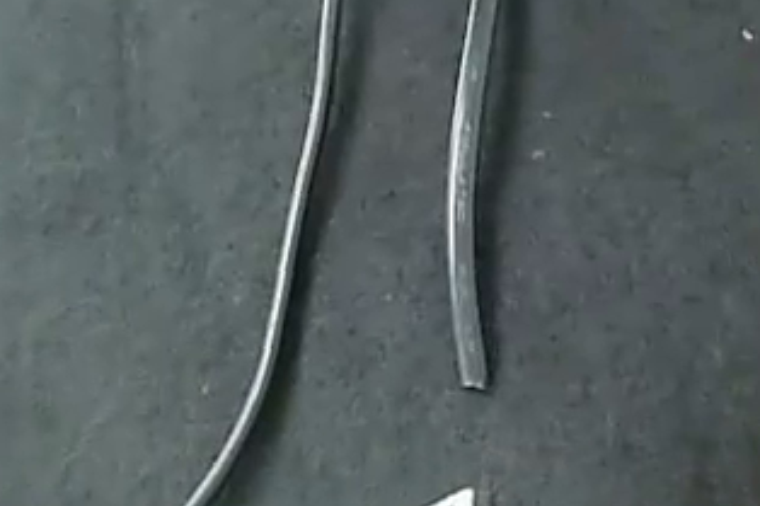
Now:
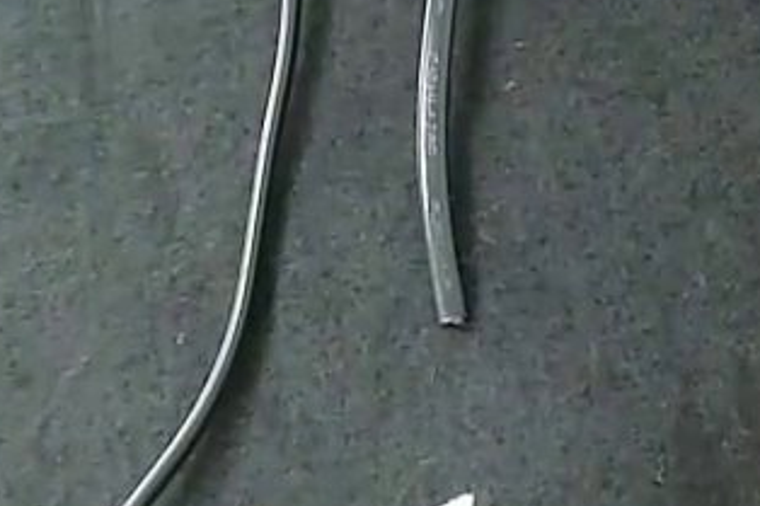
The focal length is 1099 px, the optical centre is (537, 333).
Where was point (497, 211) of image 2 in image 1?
[521, 278]
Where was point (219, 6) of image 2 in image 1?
[254, 63]
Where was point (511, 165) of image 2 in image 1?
[536, 233]
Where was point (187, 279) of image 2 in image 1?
[214, 332]
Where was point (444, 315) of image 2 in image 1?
[466, 379]
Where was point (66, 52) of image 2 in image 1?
[102, 100]
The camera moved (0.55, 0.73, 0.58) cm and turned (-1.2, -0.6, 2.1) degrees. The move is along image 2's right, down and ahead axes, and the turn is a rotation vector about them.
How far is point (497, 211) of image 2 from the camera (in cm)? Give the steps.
Match in image 1: (521, 278)
Lens distortion: small
Without the rotation = (521, 278) rotated by (1.2, 0.6, -2.1) degrees = (530, 255)
Parallax in y = 255 - 211 = 44 px
Pixels from centre = 255 - 333 = -78 px
Depth = (focal length * move down - pixels from centre * move ahead) / parallax = (1099 * 0.73 - (-78) * 0.58) / 44 = (802.27 - (-45.24)) / 44 = 847.51 / 44 = 19.3 cm
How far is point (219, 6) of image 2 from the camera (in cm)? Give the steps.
Match in image 1: (254, 63)
Lens distortion: small
Without the rotation = (254, 63) rotated by (1.2, 0.6, -2.1) degrees = (255, 50)
Parallax in y = 50 - 6 = 44 px
Pixels from centre = 50 - 333 = -283 px
Depth = (focal length * move down - pixels from centre * move ahead) / parallax = (1099 * 0.73 - (-283) * 0.58) / 44 = (802.27 - (-164.14)) / 44 = 966.41 / 44 = 22.0 cm
